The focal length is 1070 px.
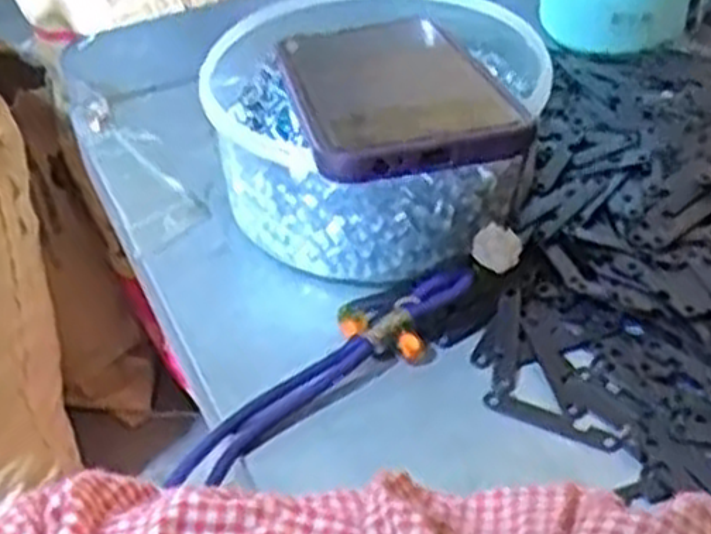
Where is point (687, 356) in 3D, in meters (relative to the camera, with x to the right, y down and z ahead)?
(0.124, 0.034, 0.398)

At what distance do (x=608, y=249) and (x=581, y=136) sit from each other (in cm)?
8.1

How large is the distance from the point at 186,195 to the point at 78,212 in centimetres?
109.4

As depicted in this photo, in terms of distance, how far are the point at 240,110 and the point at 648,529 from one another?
30.3 cm

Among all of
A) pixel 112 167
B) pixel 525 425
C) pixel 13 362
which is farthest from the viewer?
pixel 13 362

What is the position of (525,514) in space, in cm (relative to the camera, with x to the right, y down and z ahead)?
(4.5, 6.5, 28.2)

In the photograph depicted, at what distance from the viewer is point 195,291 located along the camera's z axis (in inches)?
18.26

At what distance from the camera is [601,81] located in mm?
549

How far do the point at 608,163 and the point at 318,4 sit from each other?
0.156 metres

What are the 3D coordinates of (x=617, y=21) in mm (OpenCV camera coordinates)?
(140, -131, 572)

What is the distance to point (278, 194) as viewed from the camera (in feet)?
1.484

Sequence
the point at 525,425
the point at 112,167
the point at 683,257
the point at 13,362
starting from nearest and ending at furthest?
1. the point at 525,425
2. the point at 683,257
3. the point at 112,167
4. the point at 13,362

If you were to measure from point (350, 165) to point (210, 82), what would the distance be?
0.401 feet

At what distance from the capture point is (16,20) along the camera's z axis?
8.987 feet

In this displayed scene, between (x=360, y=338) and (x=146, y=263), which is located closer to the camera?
(x=360, y=338)

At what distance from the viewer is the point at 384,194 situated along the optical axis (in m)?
0.438

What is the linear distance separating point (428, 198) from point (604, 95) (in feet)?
0.471

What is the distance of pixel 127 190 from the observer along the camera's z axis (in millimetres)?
533

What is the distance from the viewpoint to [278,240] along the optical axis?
0.460 metres

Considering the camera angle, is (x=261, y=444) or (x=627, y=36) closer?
(x=261, y=444)

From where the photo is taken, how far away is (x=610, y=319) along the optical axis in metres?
0.421

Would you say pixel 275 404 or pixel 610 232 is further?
pixel 610 232

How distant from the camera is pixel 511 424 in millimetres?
395
